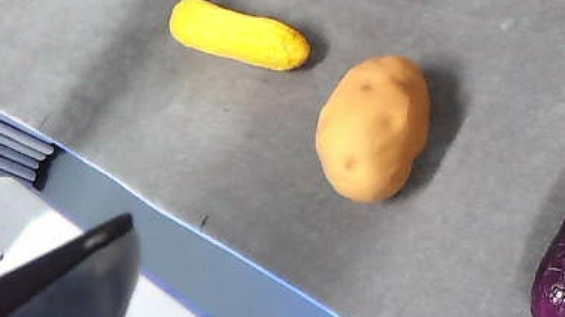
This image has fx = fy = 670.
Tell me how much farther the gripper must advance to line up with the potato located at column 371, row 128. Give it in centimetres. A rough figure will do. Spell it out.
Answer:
twenty-four centimetres
